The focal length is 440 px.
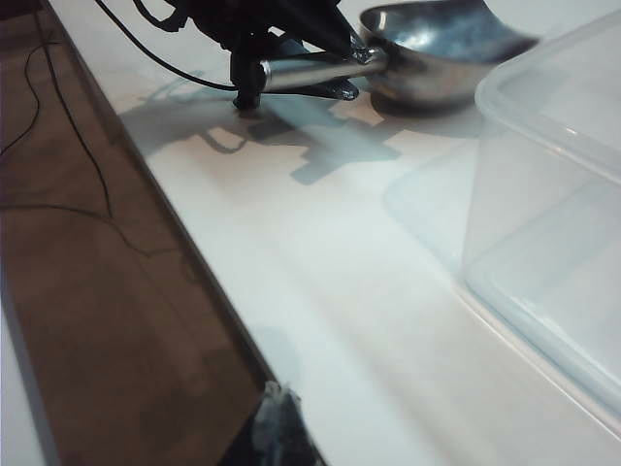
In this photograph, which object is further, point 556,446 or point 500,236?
point 500,236

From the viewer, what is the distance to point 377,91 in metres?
0.34

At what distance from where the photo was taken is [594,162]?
0.13 meters

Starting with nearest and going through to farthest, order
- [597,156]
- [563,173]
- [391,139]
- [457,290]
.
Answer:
[597,156], [563,173], [457,290], [391,139]

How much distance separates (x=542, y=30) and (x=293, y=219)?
1.113 ft

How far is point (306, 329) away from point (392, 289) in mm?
49

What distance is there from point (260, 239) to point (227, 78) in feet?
0.69

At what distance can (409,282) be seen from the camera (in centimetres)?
22.9

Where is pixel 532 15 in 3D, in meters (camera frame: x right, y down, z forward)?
(0.222, -0.225, 0.458)

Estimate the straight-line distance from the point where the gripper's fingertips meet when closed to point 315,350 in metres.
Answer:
0.10

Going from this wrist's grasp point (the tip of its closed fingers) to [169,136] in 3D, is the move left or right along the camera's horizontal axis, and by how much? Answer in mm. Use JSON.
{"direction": "left", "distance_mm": 107}

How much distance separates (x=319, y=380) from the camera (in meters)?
0.19

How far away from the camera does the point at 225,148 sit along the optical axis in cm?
33.3

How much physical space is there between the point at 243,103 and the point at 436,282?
225mm

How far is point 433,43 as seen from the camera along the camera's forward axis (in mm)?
343

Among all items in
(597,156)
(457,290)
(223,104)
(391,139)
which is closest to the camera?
(597,156)

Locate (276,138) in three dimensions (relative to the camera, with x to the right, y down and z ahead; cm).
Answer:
(-3.1, -7.2, 33.7)

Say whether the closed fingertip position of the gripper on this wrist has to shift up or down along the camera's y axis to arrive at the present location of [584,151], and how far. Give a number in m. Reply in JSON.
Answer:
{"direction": "up", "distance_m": 0.068}

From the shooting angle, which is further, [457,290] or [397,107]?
[397,107]

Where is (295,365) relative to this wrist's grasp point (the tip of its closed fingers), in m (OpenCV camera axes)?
(0.000, 0.016, 0.089)

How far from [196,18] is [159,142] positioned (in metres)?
0.10

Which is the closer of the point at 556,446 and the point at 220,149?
the point at 556,446

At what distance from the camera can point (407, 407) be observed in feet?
0.60

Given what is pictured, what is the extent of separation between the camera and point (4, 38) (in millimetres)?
1729

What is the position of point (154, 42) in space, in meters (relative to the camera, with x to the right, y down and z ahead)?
(-0.174, -0.204, 0.476)

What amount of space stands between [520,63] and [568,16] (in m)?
0.36

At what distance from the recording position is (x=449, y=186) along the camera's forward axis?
0.923 ft
